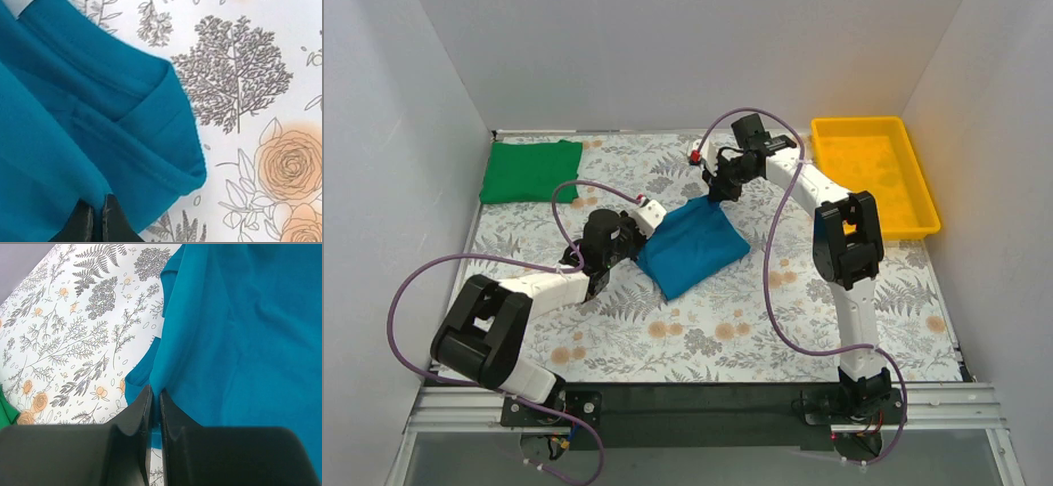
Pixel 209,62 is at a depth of 22.6 cm.
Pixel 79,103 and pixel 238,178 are 9.2 cm apart.
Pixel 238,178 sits 22.9 cm from the camera.
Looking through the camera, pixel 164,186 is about 21.4 cm away.
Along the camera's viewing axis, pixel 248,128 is 23.0 cm out.
